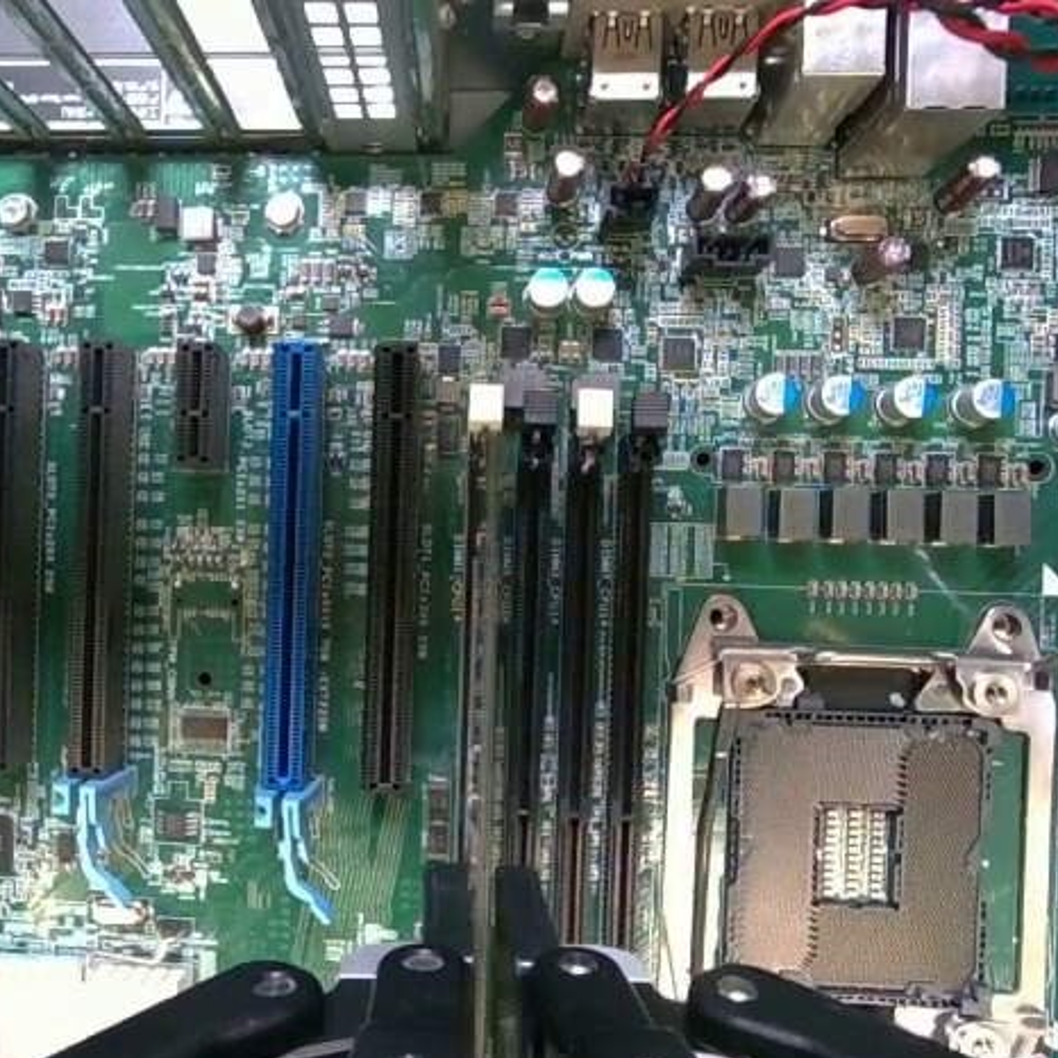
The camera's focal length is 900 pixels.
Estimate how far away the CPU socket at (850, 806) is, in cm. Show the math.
Physical size ≈ 7.8 cm
Edge pixels: (663, 799), (1051, 814)
Apparent size = √((1051 - 663)² + (814 - 799)²) = 388 px
Distance from the camera = focal length × physical size / apparent size = 900 × 7.8 / 388 = 18.1 cm
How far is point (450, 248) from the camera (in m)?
0.188
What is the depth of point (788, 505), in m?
0.177
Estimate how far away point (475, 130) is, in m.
0.187
